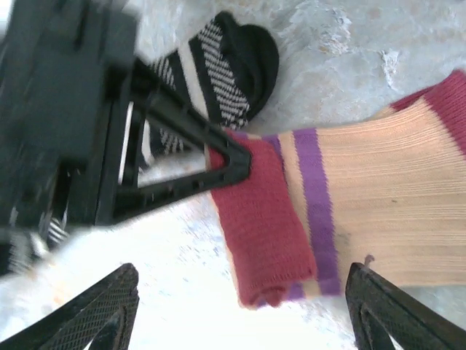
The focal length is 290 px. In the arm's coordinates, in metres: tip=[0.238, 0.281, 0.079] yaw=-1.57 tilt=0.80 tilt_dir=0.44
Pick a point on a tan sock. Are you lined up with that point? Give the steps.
Tan sock: pixel (385, 197)
Where the gripper would land if lowered vertically: (274, 272)
Error right in the image: about 0.051 m
Error up in the image: about 0.036 m
Image right, in the arm's axes = (cos(yaw), sin(yaw)) = (cos(-1.57), sin(-1.57)) = (0.001, -1.000)
Image up, in the arm's axes = (-sin(yaw), cos(yaw)) = (1.000, 0.001)
Move = error right * image right + error up * image up = 0.051 * (0.001, -1.000) + 0.036 * (1.000, 0.001) = (0.036, -0.051) m
Goal = tip + move = (0.238, 0.281) + (0.036, -0.051) = (0.274, 0.230) m
Length of the move = sqrt(0.036^2 + (-0.051)^2) = 0.062 m
Lined up (within 0.02 m)? 0.062 >= 0.02, so no
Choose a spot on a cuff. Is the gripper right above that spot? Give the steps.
Cuff: pixel (258, 219)
Where the gripper would land if lowered vertically: (274, 272)
Error right in the image: about -0.007 m
Error up in the image: about 0.024 m
Image right, in the arm's axes = (cos(yaw), sin(yaw)) = (cos(-1.57), sin(-1.57)) = (0.001, -1.000)
Image up, in the arm's axes = (-sin(yaw), cos(yaw)) = (1.000, 0.001)
Move = error right * image right + error up * image up = -0.007 * (0.001, -1.000) + 0.024 * (1.000, 0.001) = (0.024, 0.007) m
Goal = tip + move = (0.238, 0.281) + (0.024, 0.007) = (0.262, 0.288) m
Length of the move = sqrt(0.024^2 + 0.007^2) = 0.025 m
Lined up (within 0.02 m)? 0.025 >= 0.02, so no
